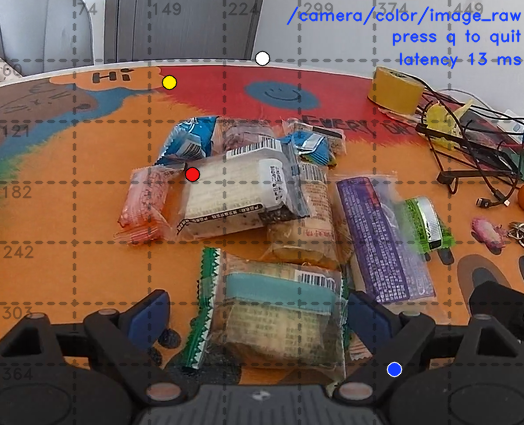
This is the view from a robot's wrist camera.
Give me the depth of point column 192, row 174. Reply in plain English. The distance from the camera to point column 192, row 174 is 19.7 centimeters.
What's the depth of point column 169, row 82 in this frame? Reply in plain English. From the lens, point column 169, row 82 is about 35.8 centimeters away.
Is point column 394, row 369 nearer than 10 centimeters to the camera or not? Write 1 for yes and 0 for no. 1
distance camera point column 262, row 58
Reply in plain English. From the lens, point column 262, row 58 is about 167.7 centimeters away.
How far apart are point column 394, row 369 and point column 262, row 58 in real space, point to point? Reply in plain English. The straight-line distance between point column 394, row 369 and point column 262, row 58 is 183.9 centimeters.
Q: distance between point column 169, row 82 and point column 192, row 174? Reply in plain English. Point column 192, row 174 lies at a distance from point column 169, row 82 of about 21.8 centimeters.
